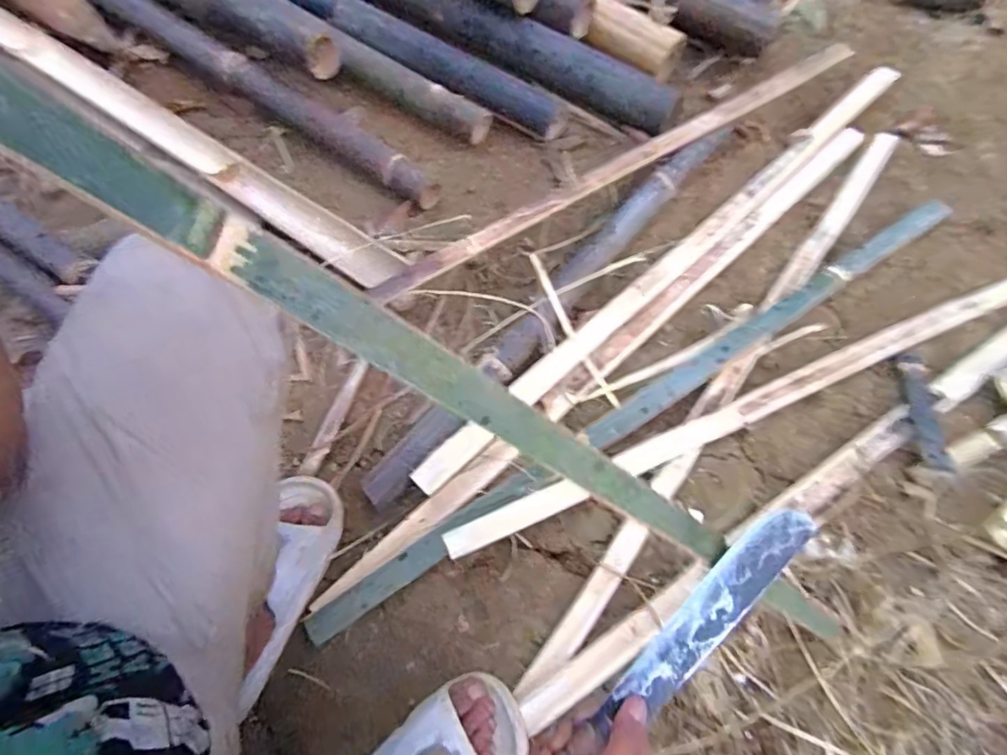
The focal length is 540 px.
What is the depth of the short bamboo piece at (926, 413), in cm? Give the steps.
Opposite edges: (905, 353), (939, 472)
True size ≈ 15.8 cm
Size in pixels = sqrt((939 - 905)^2 + (472 - 353)^2) = 124 px
Depth = focal length * true size / size in pixels = 540 * 15.8 / 124 = 68.8 cm
